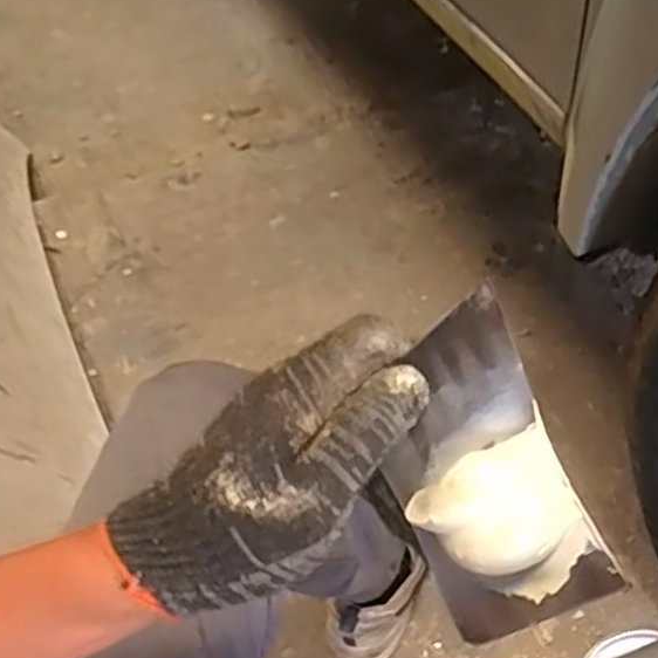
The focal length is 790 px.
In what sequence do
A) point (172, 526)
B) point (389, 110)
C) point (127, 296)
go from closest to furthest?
point (172, 526), point (127, 296), point (389, 110)

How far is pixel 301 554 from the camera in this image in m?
0.28

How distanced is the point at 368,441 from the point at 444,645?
659 mm

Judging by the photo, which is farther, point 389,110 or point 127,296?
point 389,110

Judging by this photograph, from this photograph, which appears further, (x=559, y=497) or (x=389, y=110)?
(x=389, y=110)

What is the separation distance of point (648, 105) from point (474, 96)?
819 mm

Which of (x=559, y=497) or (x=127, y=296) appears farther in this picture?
(x=127, y=296)

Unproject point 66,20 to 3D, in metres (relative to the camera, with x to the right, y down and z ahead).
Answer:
(-0.395, -0.471, 1.493)

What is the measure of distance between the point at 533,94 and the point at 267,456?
0.68 m

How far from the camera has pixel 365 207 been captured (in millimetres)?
1288

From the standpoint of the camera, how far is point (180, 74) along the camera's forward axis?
4.849 ft

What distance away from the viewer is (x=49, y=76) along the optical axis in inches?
57.98

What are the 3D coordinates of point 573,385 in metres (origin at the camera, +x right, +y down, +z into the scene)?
(0.335, 0.076, 1.054)

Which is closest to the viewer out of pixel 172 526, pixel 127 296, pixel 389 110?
pixel 172 526

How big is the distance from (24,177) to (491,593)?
1.11m

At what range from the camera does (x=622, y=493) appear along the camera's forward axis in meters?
0.94

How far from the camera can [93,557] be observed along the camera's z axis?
0.31 m

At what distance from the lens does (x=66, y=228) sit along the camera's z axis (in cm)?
121.5

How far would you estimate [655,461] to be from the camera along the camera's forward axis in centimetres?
72.3

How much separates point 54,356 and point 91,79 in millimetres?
644

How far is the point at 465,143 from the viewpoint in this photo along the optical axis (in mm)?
1322

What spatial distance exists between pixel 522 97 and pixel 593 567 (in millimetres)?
668

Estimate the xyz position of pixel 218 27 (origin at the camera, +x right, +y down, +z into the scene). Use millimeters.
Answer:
(-166, -492, 1525)
